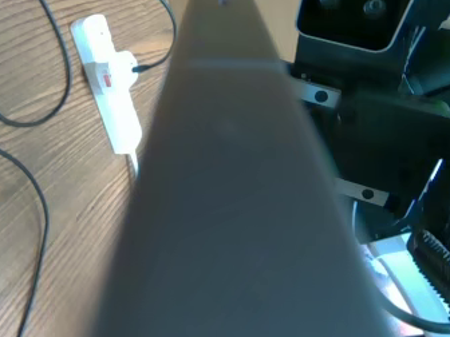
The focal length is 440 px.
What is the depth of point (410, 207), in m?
0.213
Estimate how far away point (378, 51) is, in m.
0.191
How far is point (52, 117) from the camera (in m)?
0.542
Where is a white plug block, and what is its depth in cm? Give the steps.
Location: (107, 63)
Edges: (93, 91), (137, 75)
Apparent size = √((137 - 93)² + (91 - 75)²) = 47 px
True size ≈ 6.7 cm
Depth = focal length × true size / apparent size = 440 × 6.7 / 47 = 62.7 cm
